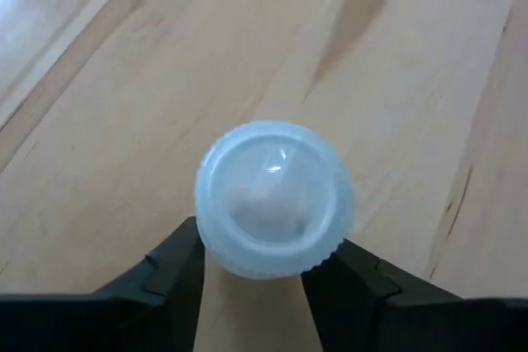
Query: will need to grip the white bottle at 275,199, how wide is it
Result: 3.8 centimetres
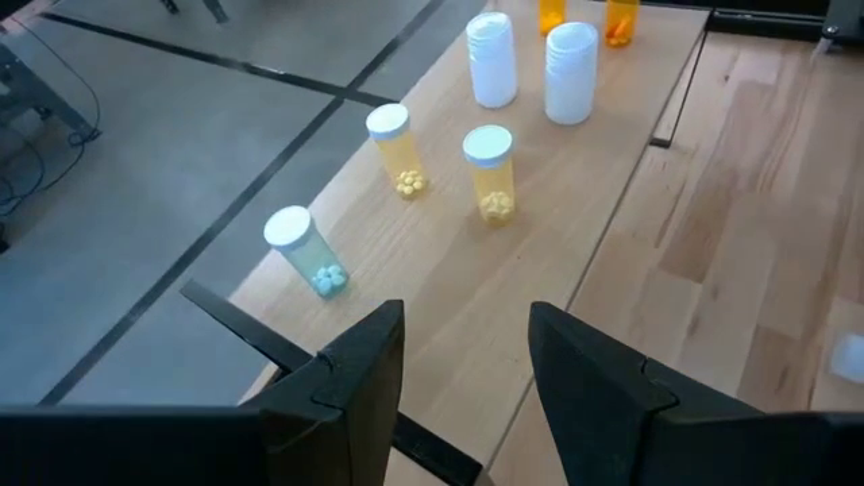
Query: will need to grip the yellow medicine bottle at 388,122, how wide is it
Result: 2.2 centimetres
